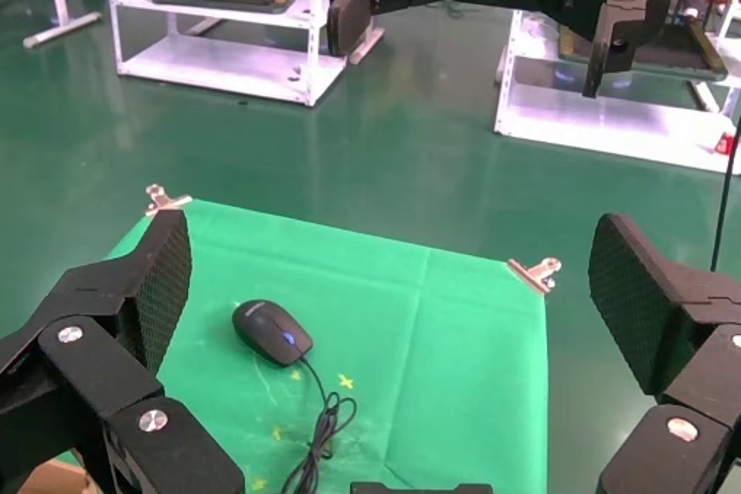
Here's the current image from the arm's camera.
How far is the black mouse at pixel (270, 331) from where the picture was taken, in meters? 0.73 m
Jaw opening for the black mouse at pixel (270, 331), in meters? 0.05 m
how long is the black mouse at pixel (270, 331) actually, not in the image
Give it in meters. 0.10 m
